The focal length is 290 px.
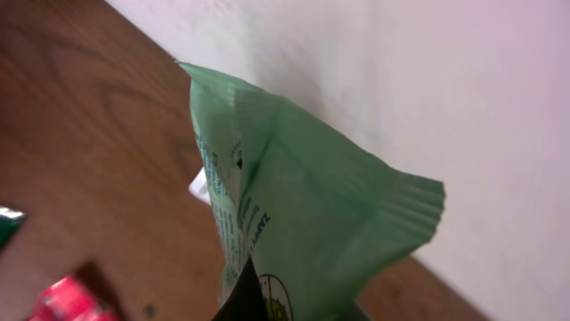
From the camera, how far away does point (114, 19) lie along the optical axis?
395 mm

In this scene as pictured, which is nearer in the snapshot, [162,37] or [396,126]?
[396,126]

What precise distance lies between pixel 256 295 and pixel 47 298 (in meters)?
0.309

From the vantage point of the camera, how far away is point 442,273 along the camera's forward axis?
53.4 cm

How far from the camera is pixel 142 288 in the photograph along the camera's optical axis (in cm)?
32.0

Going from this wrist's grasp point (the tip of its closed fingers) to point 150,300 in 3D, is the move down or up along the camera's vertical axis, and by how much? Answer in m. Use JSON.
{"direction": "down", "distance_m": 0.123}

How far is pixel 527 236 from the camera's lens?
362 mm

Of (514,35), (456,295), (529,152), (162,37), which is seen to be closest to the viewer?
(514,35)

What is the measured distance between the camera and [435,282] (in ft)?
1.817

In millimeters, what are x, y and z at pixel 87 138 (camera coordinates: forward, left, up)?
(337, 229, 24)

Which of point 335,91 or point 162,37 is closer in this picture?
point 335,91

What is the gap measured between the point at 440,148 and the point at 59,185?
1.393 feet

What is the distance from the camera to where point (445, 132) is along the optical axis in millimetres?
309

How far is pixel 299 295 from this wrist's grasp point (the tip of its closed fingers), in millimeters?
35

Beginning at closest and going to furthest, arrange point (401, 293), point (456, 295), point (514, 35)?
point (514, 35), point (401, 293), point (456, 295)

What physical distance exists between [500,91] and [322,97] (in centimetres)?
17.7

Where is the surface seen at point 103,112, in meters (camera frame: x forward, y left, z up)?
(0.353, 0.220, 0.057)

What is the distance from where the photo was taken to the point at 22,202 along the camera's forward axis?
0.291m

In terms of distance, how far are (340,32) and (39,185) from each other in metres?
0.350

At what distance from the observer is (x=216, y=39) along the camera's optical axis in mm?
365

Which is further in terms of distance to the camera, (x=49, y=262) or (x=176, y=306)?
(x=176, y=306)

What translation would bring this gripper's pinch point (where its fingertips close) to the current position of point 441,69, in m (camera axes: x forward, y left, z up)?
(0.171, -0.147, 0.117)

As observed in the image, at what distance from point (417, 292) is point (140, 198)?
0.493 metres

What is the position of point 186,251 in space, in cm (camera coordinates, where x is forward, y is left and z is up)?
(35.4, 11.8, -11.4)

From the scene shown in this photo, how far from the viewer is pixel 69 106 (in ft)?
1.107

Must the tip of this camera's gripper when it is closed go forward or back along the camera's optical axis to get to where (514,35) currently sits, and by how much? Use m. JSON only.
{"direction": "forward", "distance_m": 0.126}
